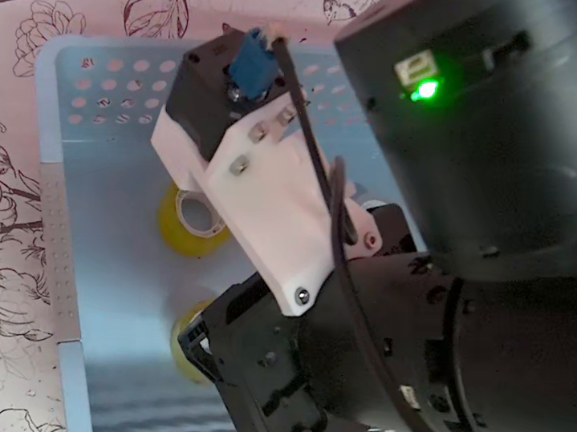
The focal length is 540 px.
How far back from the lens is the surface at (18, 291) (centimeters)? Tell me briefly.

Its depth is about 28.3 centimeters.

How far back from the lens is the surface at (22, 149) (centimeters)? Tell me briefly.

Its depth is about 31.2 centimeters.

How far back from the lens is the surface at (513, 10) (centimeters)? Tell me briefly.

Its depth is about 10.5 centimeters.

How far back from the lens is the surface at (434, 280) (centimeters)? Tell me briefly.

Its depth is about 16.5 centimeters.

